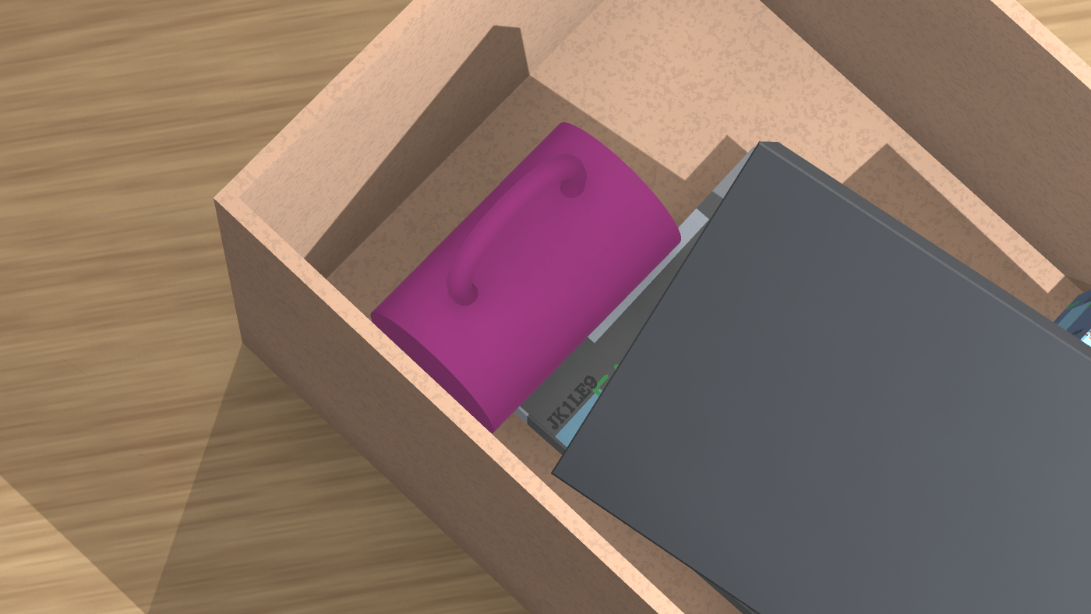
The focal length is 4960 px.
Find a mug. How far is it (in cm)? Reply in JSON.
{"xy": [529, 274], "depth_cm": 196.4}
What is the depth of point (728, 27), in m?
2.06
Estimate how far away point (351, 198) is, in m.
1.96
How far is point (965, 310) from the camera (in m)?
1.81
